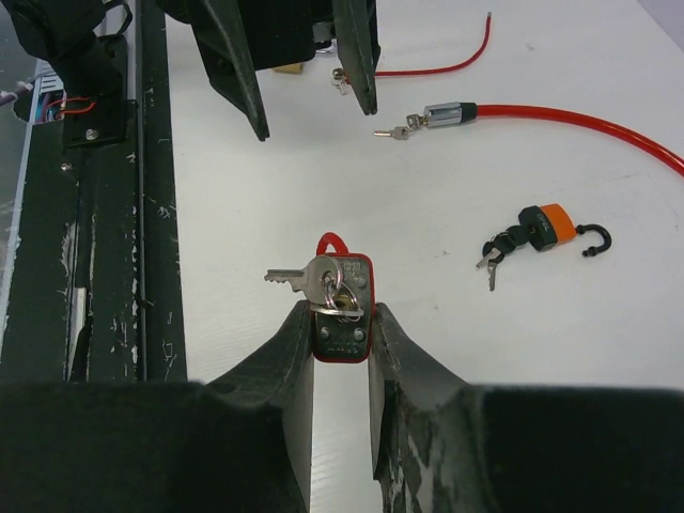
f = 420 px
1. What distance separates point column 650, row 301 from point column 499, row 283? (in inches) Format: JSON
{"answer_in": 5.8}
2. What distance separates point column 255, row 207 from point column 393, row 175? (in inches) Format: JSON
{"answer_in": 6.2}
3. What distance separates point column 381, row 215 from point column 414, row 235? (in inches) Format: JSON
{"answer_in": 1.7}
4. Work out how far point column 499, row 283 is from the camera's viewpoint. (in inches) Format: JSON
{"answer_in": 16.2}
5. What's the distance to point column 414, row 235 from the camera position? (in inches) Format: JSON
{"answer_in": 17.2}
6. How far away from the viewer does point column 588, row 200 sit? (in inches) Format: JSON
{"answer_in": 18.0}
